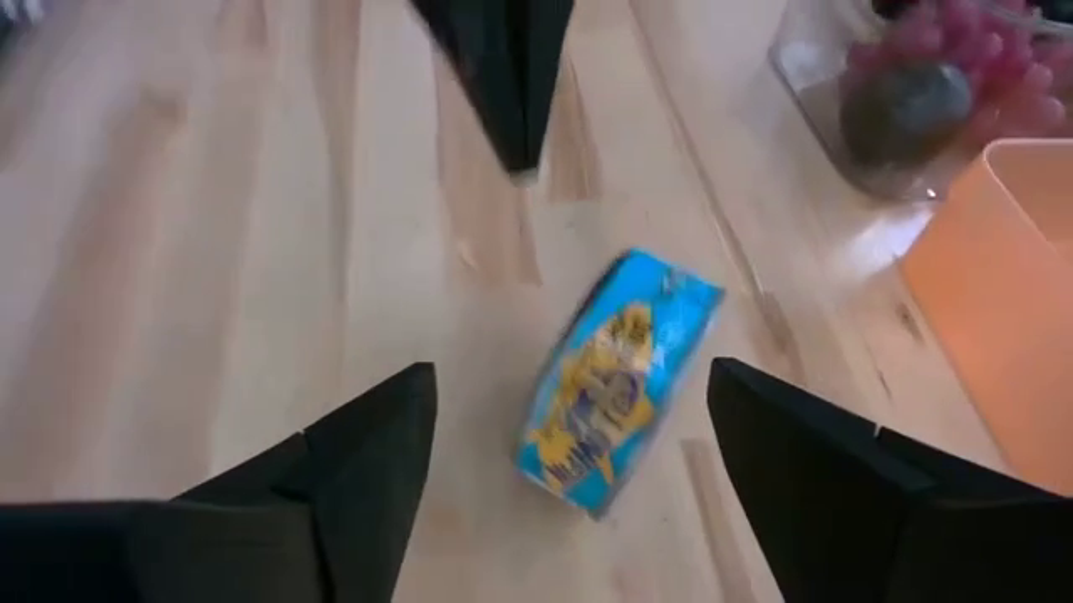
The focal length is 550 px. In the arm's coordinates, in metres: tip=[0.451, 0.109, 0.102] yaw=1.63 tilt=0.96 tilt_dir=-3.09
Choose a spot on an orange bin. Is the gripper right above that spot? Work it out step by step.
Orange bin: pixel (984, 262)
Going straight down, the gripper lands at: (571, 462)
Gap right in the picture ≈ 0.177 m
Gap up in the picture ≈ 0.091 m
Picture right, in the arm's axes = (cos(yaw), sin(yaw)) = (cos(1.63), sin(1.63)) = (-0.059, 0.998)
Picture up, in the arm's axes = (-sin(yaw), cos(yaw)) = (-0.998, -0.059)
Move = gap right × picture right + gap up × picture up = 0.177 × (-0.059, 0.998) + 0.091 × (-0.998, -0.059) = (-0.101, 0.171) m
New position = tip + move = (0.451, 0.109) + (-0.101, 0.171) = (0.350, 0.280) m
Length of the move = √((-0.101)² + 0.171²) = 0.199 m
Lined up (within 0.02 m)? 0.199 ≥ 0.02, so no
